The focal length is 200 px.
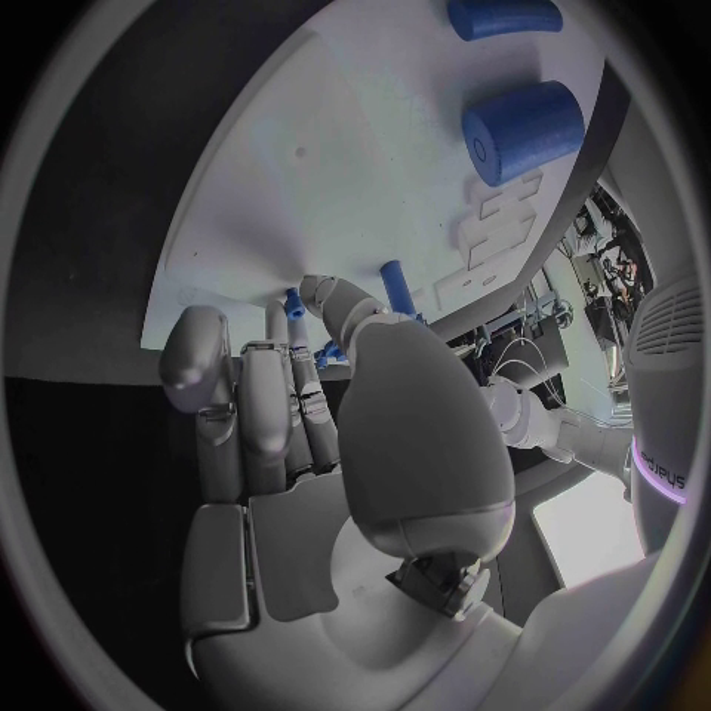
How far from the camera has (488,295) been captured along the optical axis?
1.126 ft

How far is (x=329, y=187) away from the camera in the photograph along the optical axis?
0.075 meters

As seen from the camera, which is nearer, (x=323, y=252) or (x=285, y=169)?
(x=285, y=169)

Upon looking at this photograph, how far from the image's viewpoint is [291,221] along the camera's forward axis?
0.081 metres

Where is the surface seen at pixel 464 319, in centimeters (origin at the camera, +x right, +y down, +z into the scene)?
(29.0, -7.3, 45.9)

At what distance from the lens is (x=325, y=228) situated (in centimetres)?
9.4

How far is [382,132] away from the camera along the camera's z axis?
6.3 cm

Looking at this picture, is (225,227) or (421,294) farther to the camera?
(421,294)

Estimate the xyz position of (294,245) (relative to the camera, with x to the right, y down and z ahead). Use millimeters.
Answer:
(-29, -45, 95)

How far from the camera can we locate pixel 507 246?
5.57 inches

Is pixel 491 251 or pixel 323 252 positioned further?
pixel 491 251

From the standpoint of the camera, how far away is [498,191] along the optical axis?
0.091 meters

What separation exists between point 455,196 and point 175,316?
207 millimetres

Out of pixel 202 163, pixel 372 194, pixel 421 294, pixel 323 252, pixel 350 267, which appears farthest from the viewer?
pixel 421 294

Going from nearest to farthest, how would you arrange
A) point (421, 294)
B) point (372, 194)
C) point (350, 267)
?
point (372, 194) < point (350, 267) < point (421, 294)

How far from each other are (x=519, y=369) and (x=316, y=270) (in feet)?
5.584

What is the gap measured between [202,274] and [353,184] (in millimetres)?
81

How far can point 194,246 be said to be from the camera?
65mm

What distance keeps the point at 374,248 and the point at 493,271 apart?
0.203 m

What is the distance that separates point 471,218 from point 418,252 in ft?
0.160

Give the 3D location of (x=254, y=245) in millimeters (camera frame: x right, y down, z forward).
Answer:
(-46, -42, 82)

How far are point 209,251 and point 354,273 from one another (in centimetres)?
9.5

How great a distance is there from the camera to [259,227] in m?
0.076
